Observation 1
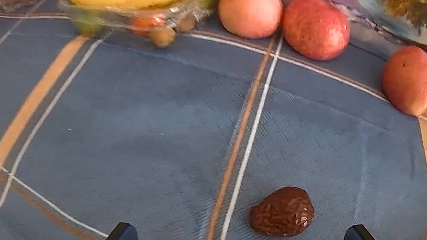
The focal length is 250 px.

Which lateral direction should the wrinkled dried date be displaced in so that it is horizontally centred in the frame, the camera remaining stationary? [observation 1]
left

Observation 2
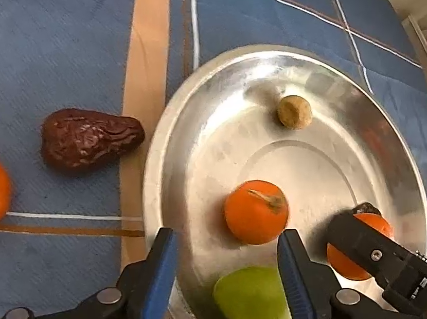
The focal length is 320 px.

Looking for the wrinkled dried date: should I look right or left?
left

